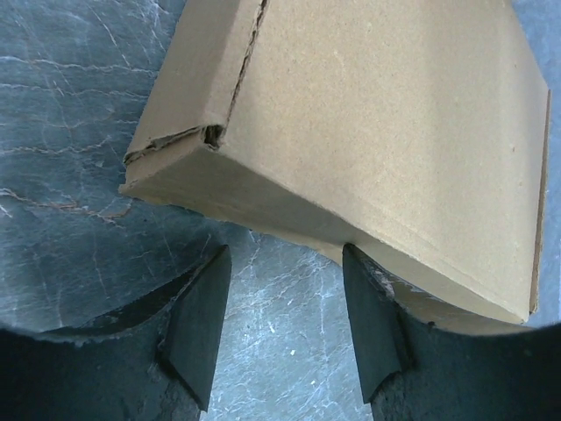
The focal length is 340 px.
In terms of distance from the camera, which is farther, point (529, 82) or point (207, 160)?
point (529, 82)

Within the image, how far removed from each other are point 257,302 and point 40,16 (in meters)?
0.137

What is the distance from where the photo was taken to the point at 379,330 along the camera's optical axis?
8.7 centimetres

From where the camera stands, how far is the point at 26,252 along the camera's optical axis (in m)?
0.107

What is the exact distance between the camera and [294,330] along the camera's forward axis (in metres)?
0.181

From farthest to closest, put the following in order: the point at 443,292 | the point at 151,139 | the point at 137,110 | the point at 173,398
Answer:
the point at 443,292
the point at 137,110
the point at 151,139
the point at 173,398

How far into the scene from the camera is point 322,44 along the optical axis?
10.5 centimetres

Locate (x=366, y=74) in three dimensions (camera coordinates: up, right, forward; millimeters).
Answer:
(47, 28, 119)

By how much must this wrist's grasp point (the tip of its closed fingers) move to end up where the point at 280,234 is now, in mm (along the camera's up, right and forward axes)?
(8, 0, 8)

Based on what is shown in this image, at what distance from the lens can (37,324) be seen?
10.9 cm

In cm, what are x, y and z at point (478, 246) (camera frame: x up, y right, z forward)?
(-1.9, 10.1, 17.8)

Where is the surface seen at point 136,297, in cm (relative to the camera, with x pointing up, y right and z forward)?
(-3.3, -5.7, 12.9)

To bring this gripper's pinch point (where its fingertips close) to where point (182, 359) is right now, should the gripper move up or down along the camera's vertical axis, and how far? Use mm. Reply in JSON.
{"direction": "down", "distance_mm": 18}

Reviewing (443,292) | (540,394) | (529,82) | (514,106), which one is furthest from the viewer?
(529,82)

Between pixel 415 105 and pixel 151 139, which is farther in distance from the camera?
pixel 415 105

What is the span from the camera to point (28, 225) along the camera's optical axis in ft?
0.351

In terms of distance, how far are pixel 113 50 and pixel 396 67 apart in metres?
0.105

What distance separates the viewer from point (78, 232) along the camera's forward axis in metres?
0.116

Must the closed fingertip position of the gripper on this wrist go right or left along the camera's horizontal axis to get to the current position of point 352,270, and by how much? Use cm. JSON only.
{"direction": "right", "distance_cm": 2.7}

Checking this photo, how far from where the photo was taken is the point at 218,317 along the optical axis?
125mm

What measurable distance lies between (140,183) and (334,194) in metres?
0.065

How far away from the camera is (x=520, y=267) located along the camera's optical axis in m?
0.221

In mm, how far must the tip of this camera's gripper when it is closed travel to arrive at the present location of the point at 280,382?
75

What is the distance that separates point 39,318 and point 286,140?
0.097 metres

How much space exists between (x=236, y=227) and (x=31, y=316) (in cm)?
8.0

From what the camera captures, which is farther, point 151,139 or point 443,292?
point 443,292

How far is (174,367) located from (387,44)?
12.7cm
